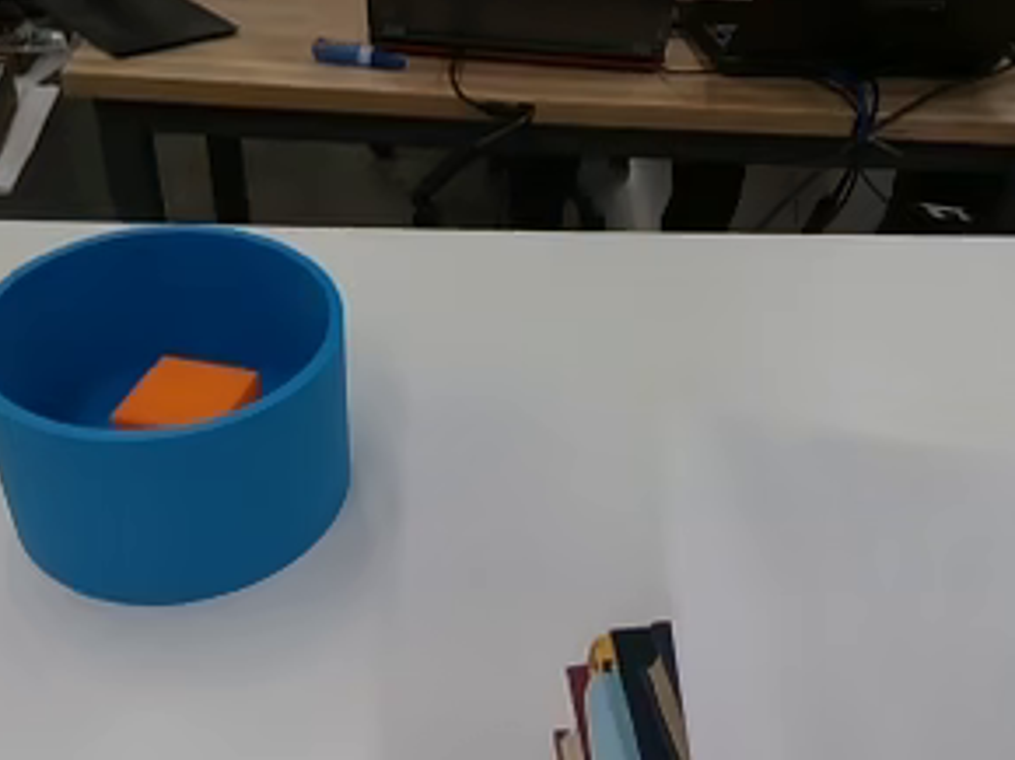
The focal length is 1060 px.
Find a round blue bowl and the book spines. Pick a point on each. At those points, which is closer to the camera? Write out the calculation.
Round blue bowl: pixel (173, 516), depth ≈ 45.7 cm
Book spines: pixel (624, 709), depth ≈ 37.1 cm
Comparison: 37.1 < 45.7
Answer: book spines
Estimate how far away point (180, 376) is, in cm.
52.1
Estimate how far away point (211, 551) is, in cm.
47.7
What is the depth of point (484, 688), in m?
0.467
